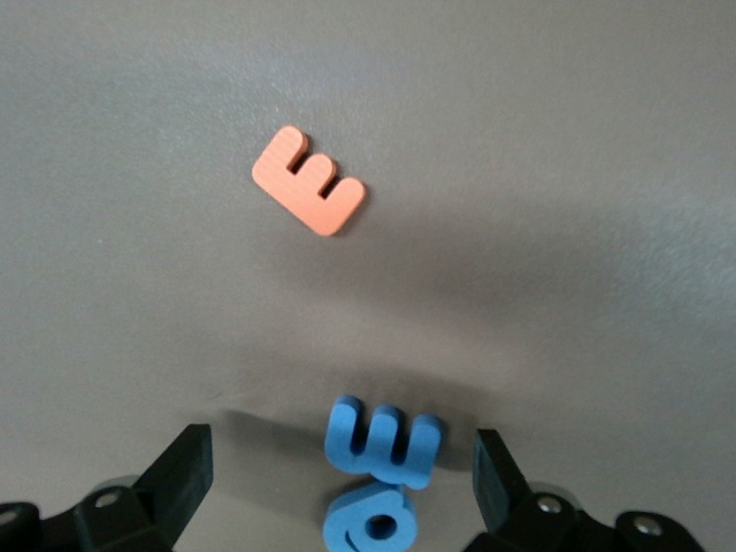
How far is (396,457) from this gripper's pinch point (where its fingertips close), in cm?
2.4

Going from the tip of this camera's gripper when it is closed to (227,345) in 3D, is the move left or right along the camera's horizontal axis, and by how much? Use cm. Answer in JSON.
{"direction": "left", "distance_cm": 3.9}

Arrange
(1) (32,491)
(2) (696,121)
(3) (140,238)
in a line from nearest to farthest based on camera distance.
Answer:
(2) (696,121), (3) (140,238), (1) (32,491)

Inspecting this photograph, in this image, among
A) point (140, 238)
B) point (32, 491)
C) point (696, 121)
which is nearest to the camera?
point (696, 121)

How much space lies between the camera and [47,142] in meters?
0.14

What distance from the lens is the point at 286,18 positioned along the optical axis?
132 millimetres

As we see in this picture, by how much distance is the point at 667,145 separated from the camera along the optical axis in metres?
0.13

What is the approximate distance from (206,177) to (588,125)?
0.12 m

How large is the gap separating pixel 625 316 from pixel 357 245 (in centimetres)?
8.7

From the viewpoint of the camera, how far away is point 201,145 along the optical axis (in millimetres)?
141

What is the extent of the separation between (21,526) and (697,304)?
18.6 cm

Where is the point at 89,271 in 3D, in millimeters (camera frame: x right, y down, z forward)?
(-97, -3, 152)

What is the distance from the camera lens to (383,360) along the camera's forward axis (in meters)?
0.15

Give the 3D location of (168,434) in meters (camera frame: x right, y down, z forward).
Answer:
(-0.074, 0.056, 0.161)

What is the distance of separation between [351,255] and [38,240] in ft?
0.36

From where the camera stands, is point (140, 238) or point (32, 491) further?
point (32, 491)

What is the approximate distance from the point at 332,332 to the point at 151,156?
8.2cm

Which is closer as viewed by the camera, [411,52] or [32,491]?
[411,52]

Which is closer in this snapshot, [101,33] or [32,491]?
[101,33]

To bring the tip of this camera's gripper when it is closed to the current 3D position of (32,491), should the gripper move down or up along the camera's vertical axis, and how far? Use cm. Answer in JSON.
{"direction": "down", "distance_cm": 1.9}

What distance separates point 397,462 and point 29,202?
15.2 centimetres

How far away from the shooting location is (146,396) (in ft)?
0.52

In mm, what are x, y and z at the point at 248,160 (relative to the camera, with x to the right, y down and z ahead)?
(-39, -38, 141)

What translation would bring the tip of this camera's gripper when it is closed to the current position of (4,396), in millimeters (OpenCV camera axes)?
(-126, -19, 0)

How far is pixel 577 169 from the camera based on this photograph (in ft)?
0.43

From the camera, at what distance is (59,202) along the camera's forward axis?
0.15 meters

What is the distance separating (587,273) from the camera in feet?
0.45
